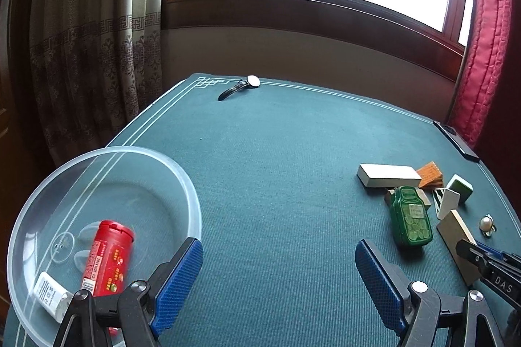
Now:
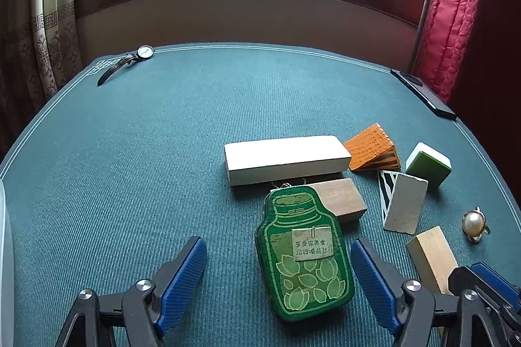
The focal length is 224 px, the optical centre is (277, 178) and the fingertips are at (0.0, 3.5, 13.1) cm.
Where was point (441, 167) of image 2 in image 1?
[467, 189]
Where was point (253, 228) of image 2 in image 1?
[380, 209]
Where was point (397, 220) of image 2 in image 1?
[444, 214]
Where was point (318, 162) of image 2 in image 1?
[407, 180]
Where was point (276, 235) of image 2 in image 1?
[403, 205]
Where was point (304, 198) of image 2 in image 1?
[411, 191]
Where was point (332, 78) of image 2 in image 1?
[397, 127]
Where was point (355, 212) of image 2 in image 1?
[426, 205]
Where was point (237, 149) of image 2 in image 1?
[367, 167]
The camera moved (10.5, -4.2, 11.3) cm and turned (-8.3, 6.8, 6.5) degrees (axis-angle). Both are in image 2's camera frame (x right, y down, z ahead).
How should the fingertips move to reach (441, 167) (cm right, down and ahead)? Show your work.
Match in image 1: (467, 189)
Lens distortion: large, but it mostly cancels out here
Corrected for the turn = (467, 189) rotated by (8.3, -6.8, -6.5) degrees = (425, 138)
Parallax in y = 138 - 167 = -29 px
Pixels from centre = 138 - 178 = -40 px
Depth = (focal length * move down - pixels from centre * move ahead) / parallax = (224 * (-4.2) - (-40) * 11.3) / (-29) = (-940.8 - (-452)) / (-29) = -488.8 / (-29) = 16.9 cm
Right of the camera ≈ 15.5 cm
Down from the camera ≈ -1.0 cm
Offset = (right, down, depth) - fingertips = (15.5, -1.0, 16.9) - (0.0, 3.5, 13.1) = (15.5, -4.5, 3.8) cm
Is that point where the fingertips would close? no
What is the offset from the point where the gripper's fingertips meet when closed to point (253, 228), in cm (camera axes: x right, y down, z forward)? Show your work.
Match in image 1: (380, 209)
Lens distortion: too large to triangulate
Estimated depth ≈ 13.5 cm
Right of the camera = (x - centre x) * depth / focal length = (253 - 277) * 13.5 / 224 = -1.4 cm
Down from the camera = (y - centre y) * depth / focal length = (228 - 178) * 13.5 / 224 = 3.0 cm
Offset = (right, down, depth) - fingertips = (-1.4, 3.0, 13.5) - (0.0, 3.5, 13.1) = (-1.4, -0.5, 0.4) cm
Is that point where the fingertips would close? maybe
